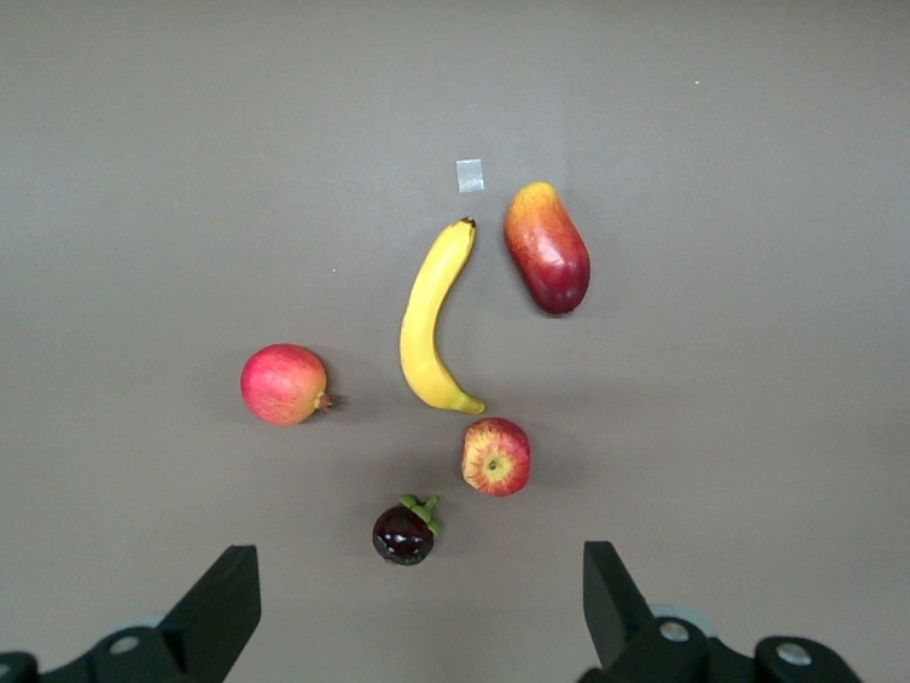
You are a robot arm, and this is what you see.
Q: Would a right-to-left scan of this photo reach the red-yellow mango at (x=548, y=248) before the dark mangosteen at (x=405, y=531)?
A: Yes
Q: Facing the lens head-on, would the pomegranate at (x=283, y=384) be off to your left or right?
A: Right
Q: Looking at the front of a transparency of this image, is the pomegranate at (x=283, y=384) on the left or right of the red-yellow mango at (x=548, y=248)?
A: Left
